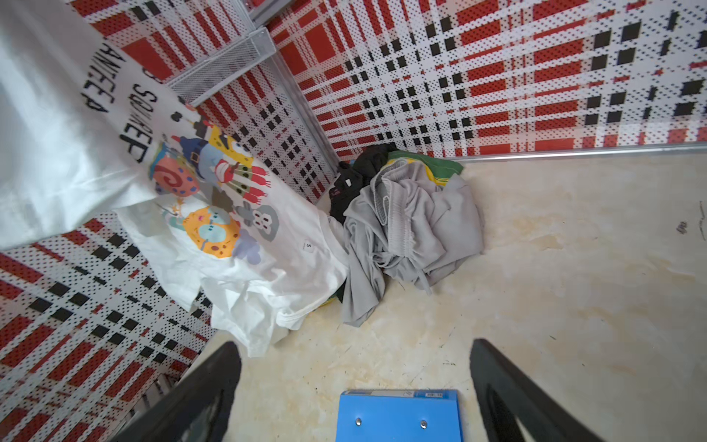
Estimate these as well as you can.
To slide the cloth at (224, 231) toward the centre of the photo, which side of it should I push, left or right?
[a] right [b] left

[b] left

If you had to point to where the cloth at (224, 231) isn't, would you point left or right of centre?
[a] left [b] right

[b] right

